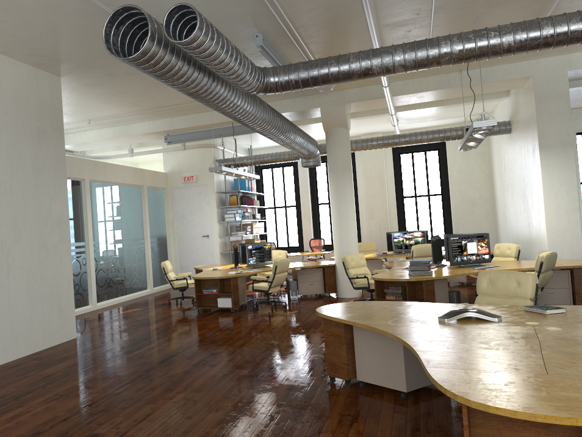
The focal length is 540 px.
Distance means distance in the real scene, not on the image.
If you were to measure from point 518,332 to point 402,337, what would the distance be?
0.84 metres

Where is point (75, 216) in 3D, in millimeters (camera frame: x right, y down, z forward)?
(-4769, -33, 11436)

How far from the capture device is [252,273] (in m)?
11.1

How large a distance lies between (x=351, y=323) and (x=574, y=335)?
1681 mm

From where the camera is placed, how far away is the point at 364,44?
8995mm

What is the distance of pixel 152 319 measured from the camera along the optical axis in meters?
10.2

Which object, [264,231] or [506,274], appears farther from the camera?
[264,231]

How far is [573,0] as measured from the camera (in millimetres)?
8208

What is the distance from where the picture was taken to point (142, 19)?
5276mm

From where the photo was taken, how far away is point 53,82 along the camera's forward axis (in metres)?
8.44

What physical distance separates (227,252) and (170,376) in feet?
34.6

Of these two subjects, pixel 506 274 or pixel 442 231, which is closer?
pixel 506 274

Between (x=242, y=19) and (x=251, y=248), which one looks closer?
(x=242, y=19)

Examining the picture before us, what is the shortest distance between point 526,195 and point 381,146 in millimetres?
3476

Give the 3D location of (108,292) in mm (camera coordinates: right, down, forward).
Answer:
(-4393, 1809, 12586)

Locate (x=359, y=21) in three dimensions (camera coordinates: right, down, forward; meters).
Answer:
(0.92, -2.76, 7.89)

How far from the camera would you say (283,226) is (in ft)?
82.9

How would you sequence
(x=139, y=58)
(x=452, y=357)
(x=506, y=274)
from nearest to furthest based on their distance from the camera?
(x=452, y=357) < (x=139, y=58) < (x=506, y=274)

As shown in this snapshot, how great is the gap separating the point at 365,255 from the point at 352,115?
3626 mm

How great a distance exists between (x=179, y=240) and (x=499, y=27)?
11.5 metres

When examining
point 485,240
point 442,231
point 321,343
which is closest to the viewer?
point 321,343

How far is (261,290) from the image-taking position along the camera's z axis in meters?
10.7

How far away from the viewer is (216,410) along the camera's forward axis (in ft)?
16.3
